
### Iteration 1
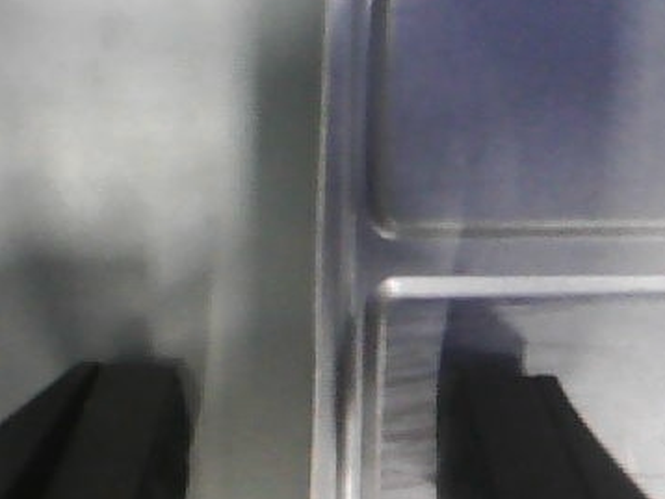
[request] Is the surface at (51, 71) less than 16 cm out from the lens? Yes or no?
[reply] yes
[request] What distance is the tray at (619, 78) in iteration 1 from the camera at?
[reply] about 11.8 cm

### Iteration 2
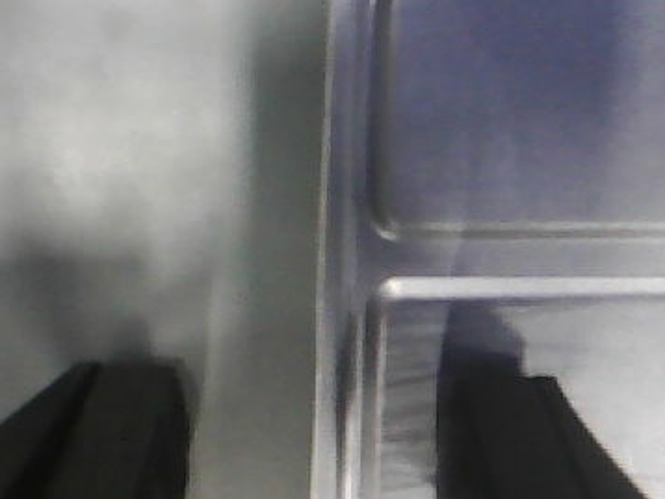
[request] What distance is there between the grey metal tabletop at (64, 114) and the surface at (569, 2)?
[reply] about 6.5 cm
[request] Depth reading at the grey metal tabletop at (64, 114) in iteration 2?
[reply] about 11.5 cm

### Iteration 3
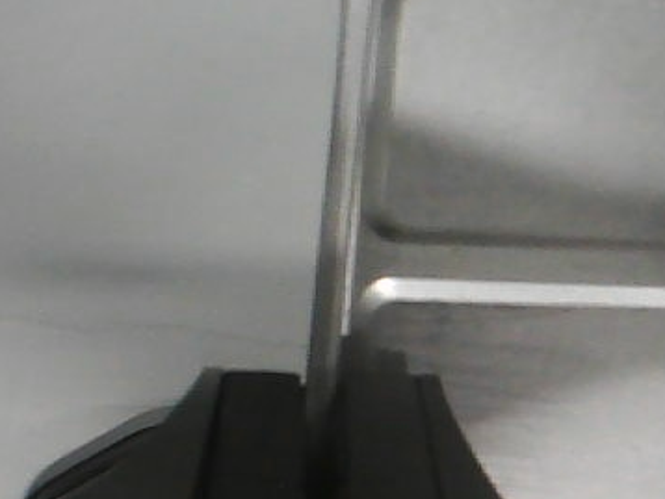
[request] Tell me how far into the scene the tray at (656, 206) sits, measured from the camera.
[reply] about 17.0 cm
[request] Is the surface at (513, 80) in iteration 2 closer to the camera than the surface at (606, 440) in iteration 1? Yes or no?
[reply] yes
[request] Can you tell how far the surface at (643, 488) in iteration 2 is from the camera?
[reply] about 13.7 cm

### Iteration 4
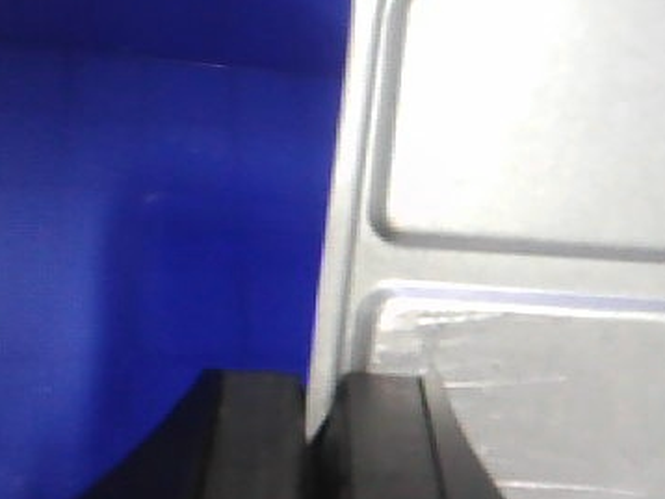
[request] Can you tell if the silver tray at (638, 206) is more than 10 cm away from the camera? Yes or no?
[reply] yes
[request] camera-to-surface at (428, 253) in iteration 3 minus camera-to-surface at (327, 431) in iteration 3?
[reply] about 6.6 cm
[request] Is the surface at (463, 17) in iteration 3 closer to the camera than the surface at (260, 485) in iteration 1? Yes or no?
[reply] no
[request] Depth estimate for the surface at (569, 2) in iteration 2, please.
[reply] about 11.3 cm
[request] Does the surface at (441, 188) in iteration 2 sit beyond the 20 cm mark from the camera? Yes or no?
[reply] no
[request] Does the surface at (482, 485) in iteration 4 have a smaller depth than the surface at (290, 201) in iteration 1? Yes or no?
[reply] yes
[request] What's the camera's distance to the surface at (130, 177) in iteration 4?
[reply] about 31.8 cm
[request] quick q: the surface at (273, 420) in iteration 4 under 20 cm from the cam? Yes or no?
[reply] yes
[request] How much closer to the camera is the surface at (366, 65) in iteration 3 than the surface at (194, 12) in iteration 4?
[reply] 16.2 cm
